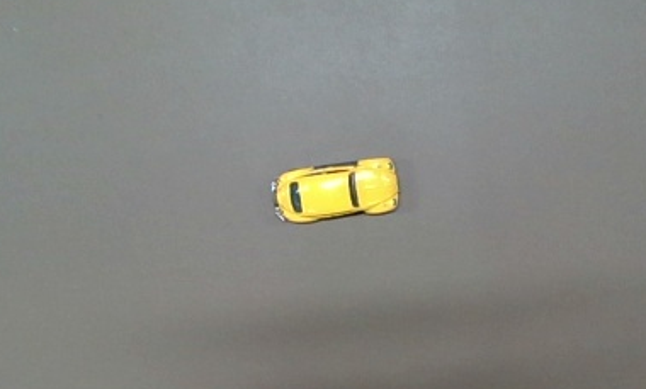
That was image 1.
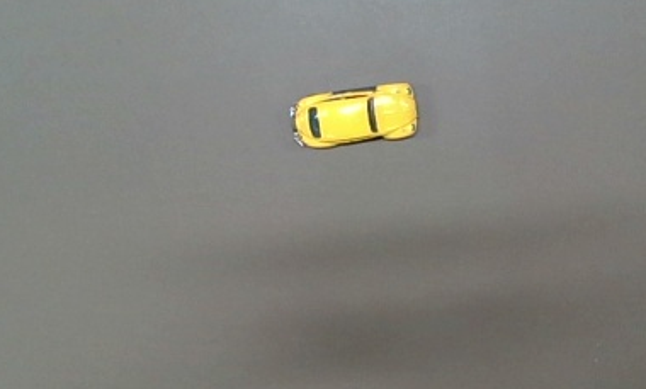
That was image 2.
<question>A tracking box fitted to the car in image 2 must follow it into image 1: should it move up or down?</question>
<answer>Down.</answer>
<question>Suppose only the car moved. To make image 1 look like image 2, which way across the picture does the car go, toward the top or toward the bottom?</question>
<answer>Toward the top.</answer>
